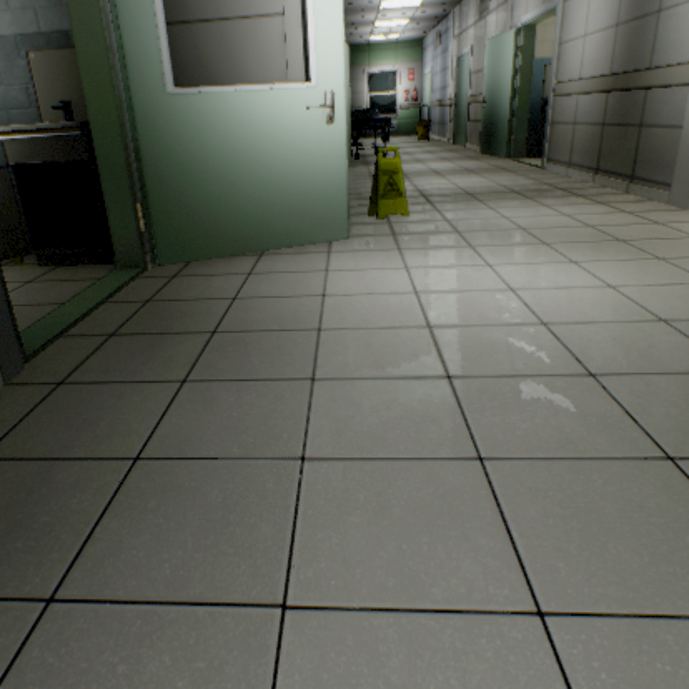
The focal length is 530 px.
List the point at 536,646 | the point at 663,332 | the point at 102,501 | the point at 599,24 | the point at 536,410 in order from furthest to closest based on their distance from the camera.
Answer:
the point at 599,24, the point at 663,332, the point at 536,410, the point at 102,501, the point at 536,646

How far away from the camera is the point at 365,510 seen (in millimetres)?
1353

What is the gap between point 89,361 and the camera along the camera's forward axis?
2.20 metres

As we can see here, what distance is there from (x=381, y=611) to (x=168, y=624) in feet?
1.39

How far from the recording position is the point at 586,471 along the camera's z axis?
1.49 metres

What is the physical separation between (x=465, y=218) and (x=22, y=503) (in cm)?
419

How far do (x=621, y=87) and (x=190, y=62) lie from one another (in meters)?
4.39

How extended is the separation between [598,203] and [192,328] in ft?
13.9

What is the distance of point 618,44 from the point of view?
5723 mm

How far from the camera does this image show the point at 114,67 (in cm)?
308

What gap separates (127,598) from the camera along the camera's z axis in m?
1.11

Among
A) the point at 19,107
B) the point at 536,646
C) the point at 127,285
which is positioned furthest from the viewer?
the point at 19,107

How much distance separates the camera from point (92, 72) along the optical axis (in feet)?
10.0

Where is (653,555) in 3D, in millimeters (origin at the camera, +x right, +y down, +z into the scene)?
(656, 450, 1223)

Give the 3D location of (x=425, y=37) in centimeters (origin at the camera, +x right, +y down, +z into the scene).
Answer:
(280, -1097, 1891)

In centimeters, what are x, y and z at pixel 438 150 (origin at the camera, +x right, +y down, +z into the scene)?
(215, -457, 1257)

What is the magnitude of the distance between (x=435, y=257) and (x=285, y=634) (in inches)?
114

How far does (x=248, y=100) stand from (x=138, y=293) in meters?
1.47

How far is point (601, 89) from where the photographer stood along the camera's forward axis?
6030 millimetres

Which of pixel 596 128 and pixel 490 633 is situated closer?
pixel 490 633

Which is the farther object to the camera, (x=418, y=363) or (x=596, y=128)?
(x=596, y=128)

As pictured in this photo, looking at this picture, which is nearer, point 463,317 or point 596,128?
point 463,317

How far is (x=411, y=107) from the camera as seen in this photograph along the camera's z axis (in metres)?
20.3
